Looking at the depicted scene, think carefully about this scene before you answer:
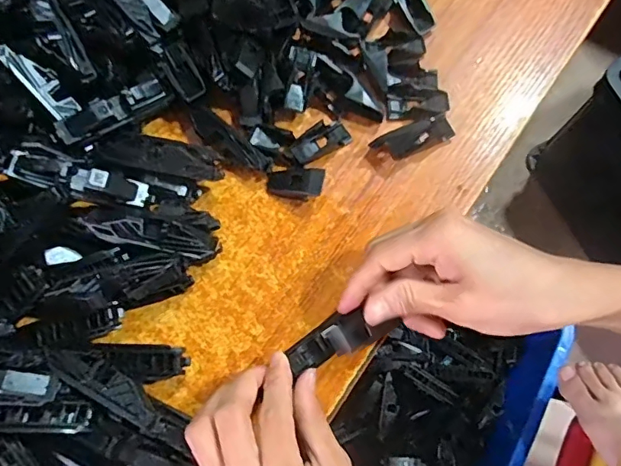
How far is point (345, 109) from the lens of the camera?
34.4 centimetres

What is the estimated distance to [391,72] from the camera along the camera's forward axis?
346 millimetres

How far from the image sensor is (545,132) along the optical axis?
92.0 centimetres

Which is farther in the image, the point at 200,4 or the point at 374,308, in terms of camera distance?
the point at 200,4

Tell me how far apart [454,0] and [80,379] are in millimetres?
347

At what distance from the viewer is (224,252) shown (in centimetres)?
32.8

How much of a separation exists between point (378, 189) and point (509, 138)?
0.095 metres

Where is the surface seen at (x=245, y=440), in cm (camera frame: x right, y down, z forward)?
(-3.2, 10.3, 25.3)

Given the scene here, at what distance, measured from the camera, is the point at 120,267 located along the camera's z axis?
0.295 meters

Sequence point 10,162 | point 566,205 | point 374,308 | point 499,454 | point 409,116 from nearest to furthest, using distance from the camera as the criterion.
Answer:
point 374,308 → point 10,162 → point 409,116 → point 499,454 → point 566,205

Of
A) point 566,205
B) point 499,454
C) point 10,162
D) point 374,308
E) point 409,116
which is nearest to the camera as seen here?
point 374,308

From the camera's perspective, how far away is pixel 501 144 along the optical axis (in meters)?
0.331

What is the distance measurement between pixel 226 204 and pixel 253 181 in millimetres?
23

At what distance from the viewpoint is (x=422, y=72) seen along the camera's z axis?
0.341 metres

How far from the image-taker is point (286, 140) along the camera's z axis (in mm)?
340

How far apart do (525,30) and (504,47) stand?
0.021 meters

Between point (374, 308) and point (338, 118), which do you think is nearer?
point (374, 308)

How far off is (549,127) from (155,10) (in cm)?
80.3

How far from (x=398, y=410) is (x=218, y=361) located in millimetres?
389

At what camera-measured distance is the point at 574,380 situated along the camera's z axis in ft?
1.587

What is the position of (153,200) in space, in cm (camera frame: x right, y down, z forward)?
(-9.8, -2.0, 32.1)

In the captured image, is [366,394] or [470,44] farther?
[366,394]

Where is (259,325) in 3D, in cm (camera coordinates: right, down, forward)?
(-3.1, 5.7, 31.5)
